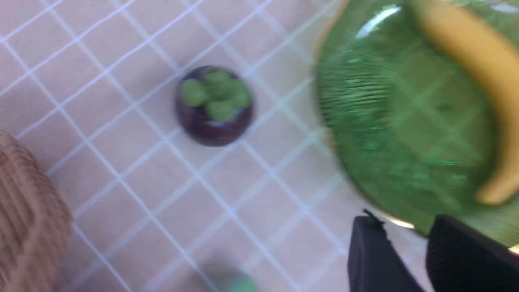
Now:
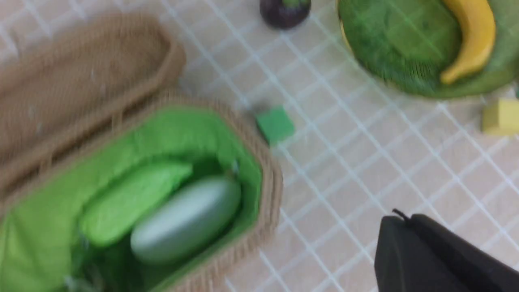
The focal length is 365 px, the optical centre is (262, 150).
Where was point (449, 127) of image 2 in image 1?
hidden
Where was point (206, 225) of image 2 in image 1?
out of view
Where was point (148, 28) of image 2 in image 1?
[3, 172]
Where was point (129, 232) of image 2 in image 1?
out of view
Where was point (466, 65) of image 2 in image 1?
[517, 176]
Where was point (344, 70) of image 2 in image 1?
[337, 189]
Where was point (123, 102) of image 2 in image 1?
out of view
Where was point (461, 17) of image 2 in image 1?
[503, 98]
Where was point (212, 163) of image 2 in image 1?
out of view
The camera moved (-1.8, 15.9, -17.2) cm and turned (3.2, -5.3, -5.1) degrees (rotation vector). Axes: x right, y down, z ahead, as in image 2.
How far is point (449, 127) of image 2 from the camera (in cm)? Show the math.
Match in image 1: hidden, so can't triangulate
Depth by eye ≈ 45.2 cm
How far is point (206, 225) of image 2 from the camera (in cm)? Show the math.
Match in image 1: out of view, so can't triangulate
Depth by eye ≈ 36.0 cm
